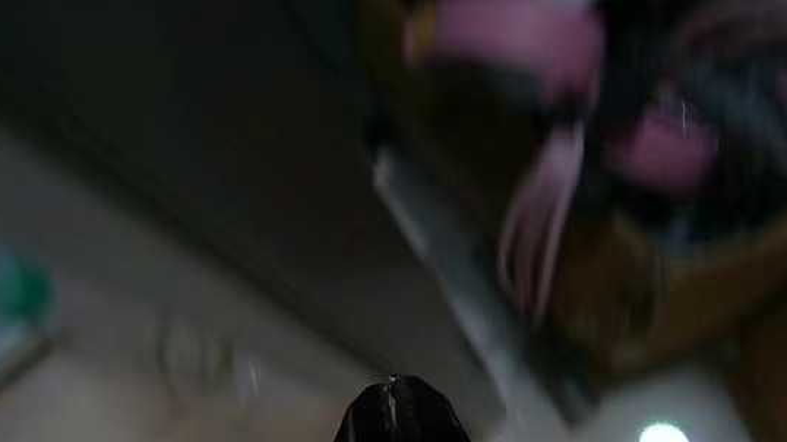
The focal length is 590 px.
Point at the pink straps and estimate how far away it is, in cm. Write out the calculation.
Position in the image: (533, 230)
Edge pixels: (506, 211), (566, 226)
Size in the image = sqrt((566 - 506)^2 + (226 - 211)^2) = 62 px
Actual size: about 4.6 cm
Distance = focal length * actual size / size in the image = 590 * 4.6 / 62 = 43.8 cm
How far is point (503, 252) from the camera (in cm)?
49.9
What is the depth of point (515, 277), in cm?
53.0
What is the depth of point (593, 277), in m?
0.45
